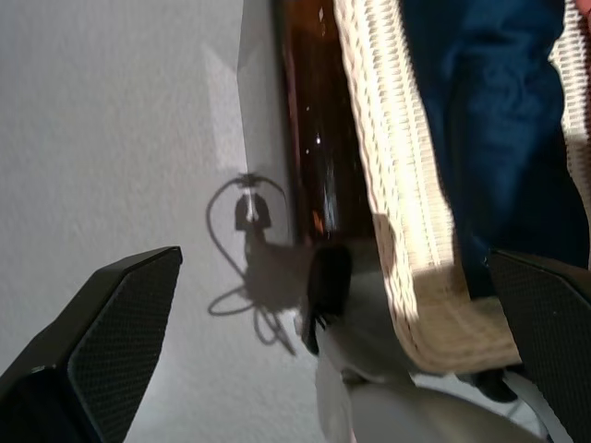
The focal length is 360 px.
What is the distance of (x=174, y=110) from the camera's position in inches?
24.12

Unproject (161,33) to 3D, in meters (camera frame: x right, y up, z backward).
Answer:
(-0.228, 0.329, -0.611)

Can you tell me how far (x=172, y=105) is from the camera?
2.010 feet

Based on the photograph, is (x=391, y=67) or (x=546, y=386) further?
(x=391, y=67)

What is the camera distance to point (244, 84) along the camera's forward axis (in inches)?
23.97

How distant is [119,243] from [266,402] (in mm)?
374

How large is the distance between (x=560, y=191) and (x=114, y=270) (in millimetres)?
286

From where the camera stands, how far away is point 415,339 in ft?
0.766

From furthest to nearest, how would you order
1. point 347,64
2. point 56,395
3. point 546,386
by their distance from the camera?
point 347,64
point 546,386
point 56,395

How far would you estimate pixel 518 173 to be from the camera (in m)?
0.250

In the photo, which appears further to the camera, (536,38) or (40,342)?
(536,38)

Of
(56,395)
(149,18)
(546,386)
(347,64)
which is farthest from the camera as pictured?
(149,18)

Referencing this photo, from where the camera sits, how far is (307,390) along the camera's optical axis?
2.035 ft

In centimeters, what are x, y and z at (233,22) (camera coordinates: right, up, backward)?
(-10.4, 34.7, -61.1)

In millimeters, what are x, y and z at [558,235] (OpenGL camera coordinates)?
(184, -8, -248)

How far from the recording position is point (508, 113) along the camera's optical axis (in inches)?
9.62

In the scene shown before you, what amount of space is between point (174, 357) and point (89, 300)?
608 millimetres

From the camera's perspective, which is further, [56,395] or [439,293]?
[439,293]

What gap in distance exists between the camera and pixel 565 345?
0.260ft

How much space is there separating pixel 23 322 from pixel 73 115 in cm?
36.8

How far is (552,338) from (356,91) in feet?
0.603

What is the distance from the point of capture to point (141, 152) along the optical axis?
0.613 m

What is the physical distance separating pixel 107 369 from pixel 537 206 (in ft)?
0.908
